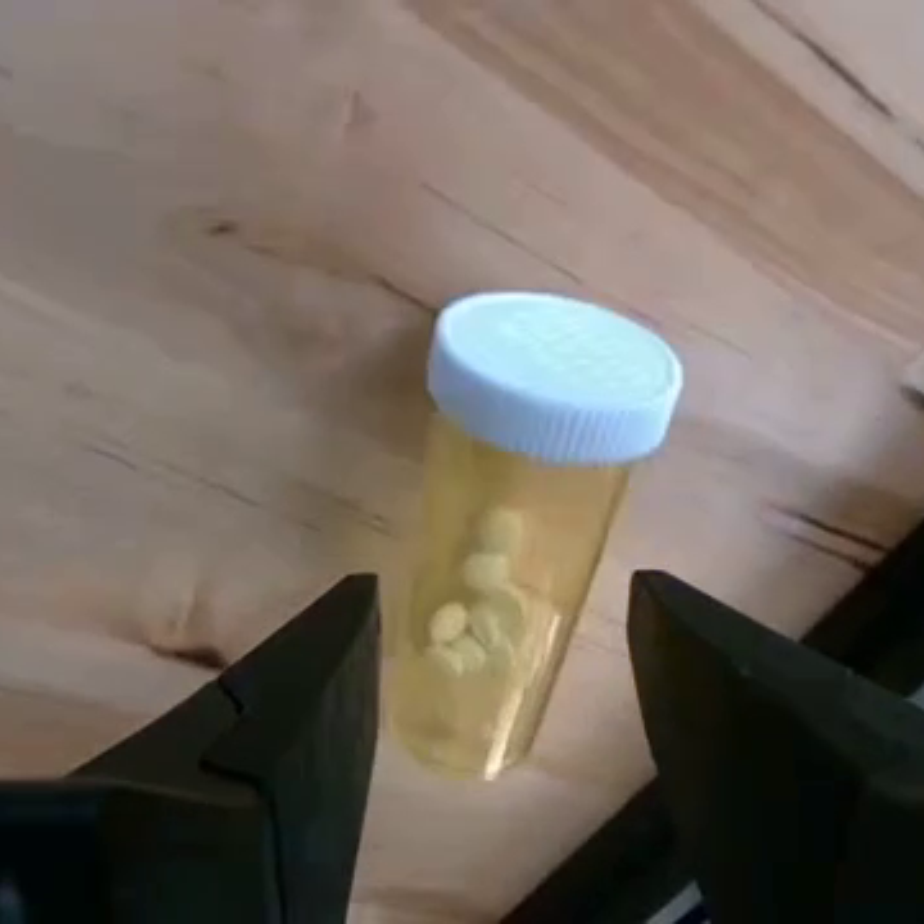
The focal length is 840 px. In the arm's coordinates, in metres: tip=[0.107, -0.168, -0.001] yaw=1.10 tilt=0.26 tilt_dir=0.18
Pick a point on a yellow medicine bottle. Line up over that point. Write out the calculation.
Yellow medicine bottle: at (496, 604)
Going straight down, the gripper lands at: (512, 585)
Error right in the image: about -0.003 m
Error up in the image: about -0.003 m
Image right, in the arm's axes = (cos(yaw), sin(yaw)) = (cos(1.10), sin(1.10)) = (0.454, 0.891)
Image up, in the arm's axes = (-sin(yaw), cos(yaw)) = (-0.891, 0.454)
Move = error right * image right + error up * image up = -0.003 * (0.454, 0.891) + (-0.003) * (-0.891, 0.454) = (0.001, -0.004) m
Target = tip + move = (0.107, -0.168) + (0.001, -0.004) = (0.108, -0.172) m
Length of the move = sqrt(0.001^2 + (-0.004)^2) = 0.004 m
Lined up already (within 0.02 m)? 0.004 < 0.02, so yes
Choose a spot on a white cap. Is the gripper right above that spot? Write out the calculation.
White cap: at (553, 378)
Going straight down, the gripper lands at: (512, 585)
Error right in the image: about 0.002 m
Error up in the image: about 0.032 m
Image right, in the arm's axes = (cos(yaw), sin(yaw)) = (cos(1.10), sin(1.10)) = (0.454, 0.891)
Image up, in the arm's axes = (-sin(yaw), cos(yaw)) = (-0.891, 0.454)
Move = error right * image right + error up * image up = 0.002 * (0.454, 0.891) + 0.032 * (-0.891, 0.454) = (-0.028, 0.016) m
Target = tip + move = (0.107, -0.168) + (-0.028, 0.016) = (0.079, -0.152) m
Length of the move = sqrt((-0.028)^2 + 0.016^2) = 0.032 m
Lined up (within 0.02 m)? 0.032 >= 0.02, so no
